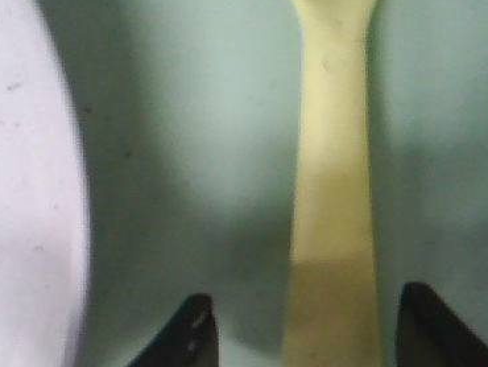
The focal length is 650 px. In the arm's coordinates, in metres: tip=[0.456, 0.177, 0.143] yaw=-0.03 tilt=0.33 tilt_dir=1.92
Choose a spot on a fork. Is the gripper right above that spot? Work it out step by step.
Fork: at (333, 190)
Spot straight below the gripper: (327, 321)
Offset right in the image ≈ 0.002 m
Offset up in the image ≈ 0.026 m
Image right, in the arm's axes = (cos(yaw), sin(yaw)) = (cos(-0.03), sin(-0.03)) = (1.000, -0.030)
Image up, in the arm's axes = (-sin(yaw), cos(yaw)) = (0.030, 1.000)
Move = offset right * image right + offset up * image up = 0.002 * (1.000, -0.030) + 0.026 * (0.030, 1.000) = (0.003, 0.026) m
Goal = tip + move = (0.456, 0.177) + (0.003, 0.026) = (0.459, 0.203) m
Distance to move = sqrt(0.003^2 + 0.026^2) = 0.026 m
Lined up (within 0.02 m)? 0.026 >= 0.02, so no
